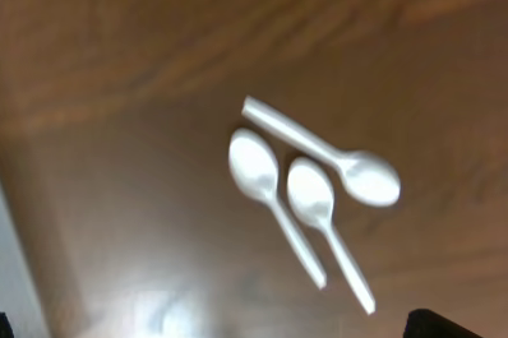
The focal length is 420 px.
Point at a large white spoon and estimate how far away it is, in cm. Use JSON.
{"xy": [370, 179], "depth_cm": 38.2}
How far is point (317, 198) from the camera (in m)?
0.38
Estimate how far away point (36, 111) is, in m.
0.38
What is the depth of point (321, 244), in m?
0.39
